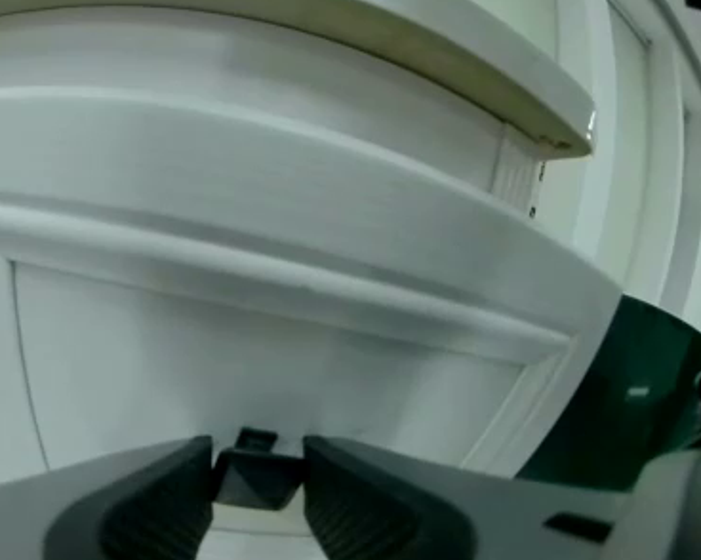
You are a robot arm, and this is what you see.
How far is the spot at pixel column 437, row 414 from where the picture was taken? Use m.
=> 0.126 metres.
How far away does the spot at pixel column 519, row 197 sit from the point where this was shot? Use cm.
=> 24.5 centimetres.
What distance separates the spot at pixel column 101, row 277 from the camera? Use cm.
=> 6.7 centimetres.
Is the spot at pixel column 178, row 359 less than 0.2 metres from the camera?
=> Yes.
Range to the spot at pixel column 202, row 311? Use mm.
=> 84 millimetres.
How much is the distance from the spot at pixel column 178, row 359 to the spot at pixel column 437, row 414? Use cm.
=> 11.2 centimetres.
